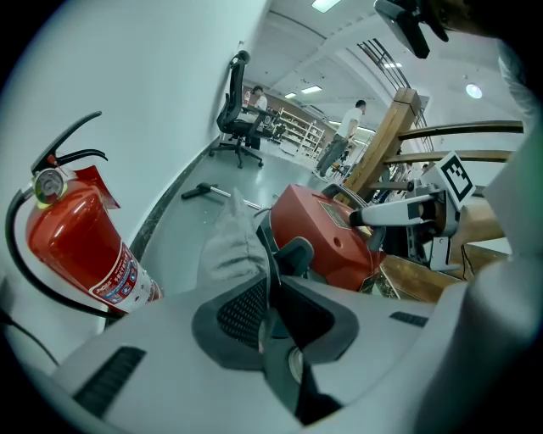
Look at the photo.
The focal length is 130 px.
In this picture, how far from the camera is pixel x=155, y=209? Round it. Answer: Approximately 44cm.
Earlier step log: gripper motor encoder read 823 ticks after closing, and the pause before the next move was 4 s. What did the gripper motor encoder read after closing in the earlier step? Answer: 823 ticks
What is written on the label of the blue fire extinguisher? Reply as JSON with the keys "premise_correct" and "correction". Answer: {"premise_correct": false, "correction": "The fire extinguisher is red, not blue, and the writing on its label is too small to read reliably."}
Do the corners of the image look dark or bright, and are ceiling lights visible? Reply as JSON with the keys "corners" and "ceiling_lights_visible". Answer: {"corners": "dark", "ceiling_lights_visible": true}
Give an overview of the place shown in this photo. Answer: This is a tilted, wide-angle view of an indoor workspace with pale walls, a shiny floor and ceiling lights. Safety equipment, a red case-like object and wooden beams are near the camera, with dark gripper fingers at the bottom. Farther back there are people, shelving and a seat on a wheeled base.
